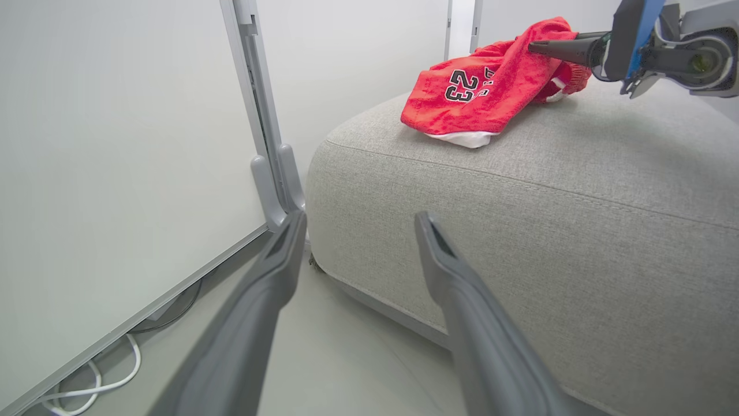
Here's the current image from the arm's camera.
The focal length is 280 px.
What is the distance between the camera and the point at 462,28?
1235 mm
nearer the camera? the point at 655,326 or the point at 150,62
the point at 655,326
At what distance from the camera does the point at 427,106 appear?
323 mm
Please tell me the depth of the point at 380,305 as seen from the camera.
447 mm
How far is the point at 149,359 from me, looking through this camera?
479 mm
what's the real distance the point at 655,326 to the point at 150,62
660 mm
